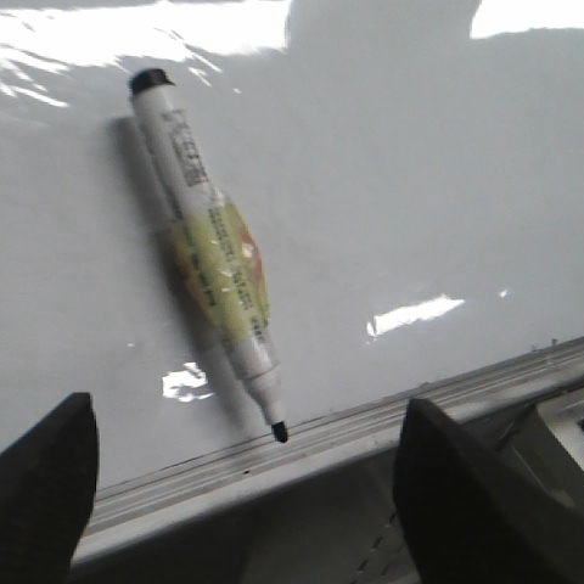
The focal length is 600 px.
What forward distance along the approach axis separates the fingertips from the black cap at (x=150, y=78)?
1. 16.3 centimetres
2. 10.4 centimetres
2
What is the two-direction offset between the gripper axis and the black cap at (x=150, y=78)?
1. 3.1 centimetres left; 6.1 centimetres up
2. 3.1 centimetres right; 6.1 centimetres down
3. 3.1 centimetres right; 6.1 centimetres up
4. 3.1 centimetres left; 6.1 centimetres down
1
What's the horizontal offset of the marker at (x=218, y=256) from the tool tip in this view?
0.9 centimetres left
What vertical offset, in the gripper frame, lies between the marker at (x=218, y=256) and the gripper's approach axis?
0.8 centimetres up
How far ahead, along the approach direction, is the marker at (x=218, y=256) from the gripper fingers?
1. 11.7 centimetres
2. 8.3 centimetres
2
